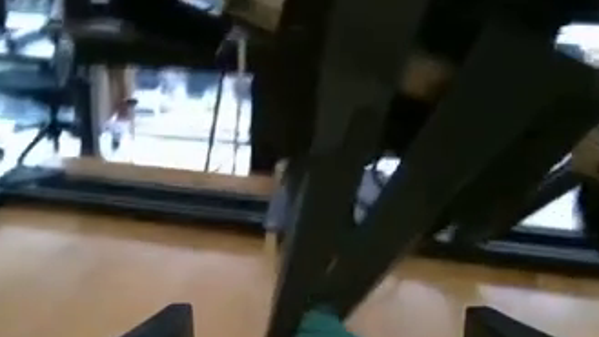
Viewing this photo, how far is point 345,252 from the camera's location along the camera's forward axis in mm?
117

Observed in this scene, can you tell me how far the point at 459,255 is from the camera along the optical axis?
1.982 feet

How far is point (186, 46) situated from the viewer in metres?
0.192

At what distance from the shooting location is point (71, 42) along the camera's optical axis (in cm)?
97.5

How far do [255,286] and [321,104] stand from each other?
0.416 metres

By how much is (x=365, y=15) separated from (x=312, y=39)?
0.049 feet

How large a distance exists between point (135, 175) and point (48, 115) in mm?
2639

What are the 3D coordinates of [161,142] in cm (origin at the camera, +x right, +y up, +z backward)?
(-66.2, 11.8, -279.9)

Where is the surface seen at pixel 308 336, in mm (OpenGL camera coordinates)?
(2, -33, -112)

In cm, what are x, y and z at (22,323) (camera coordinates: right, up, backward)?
(-21.8, -12.1, -43.9)

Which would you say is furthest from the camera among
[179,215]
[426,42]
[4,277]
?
[179,215]

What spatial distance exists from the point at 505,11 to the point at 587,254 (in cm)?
52.8

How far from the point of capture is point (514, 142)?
0.140m

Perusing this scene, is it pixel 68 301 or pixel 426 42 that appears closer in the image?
pixel 426 42

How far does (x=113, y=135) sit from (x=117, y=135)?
0.282 feet

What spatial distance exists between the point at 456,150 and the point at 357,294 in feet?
0.123

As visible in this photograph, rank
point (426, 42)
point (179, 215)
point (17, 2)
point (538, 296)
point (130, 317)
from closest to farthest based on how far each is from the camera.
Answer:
point (426, 42), point (130, 317), point (538, 296), point (179, 215), point (17, 2)

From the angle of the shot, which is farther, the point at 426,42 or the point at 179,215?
the point at 179,215

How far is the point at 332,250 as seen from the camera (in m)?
0.117

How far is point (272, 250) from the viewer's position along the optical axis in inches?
23.28

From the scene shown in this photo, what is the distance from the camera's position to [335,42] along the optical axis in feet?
0.431

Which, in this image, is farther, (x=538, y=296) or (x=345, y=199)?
(x=538, y=296)

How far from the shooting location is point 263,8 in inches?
6.36
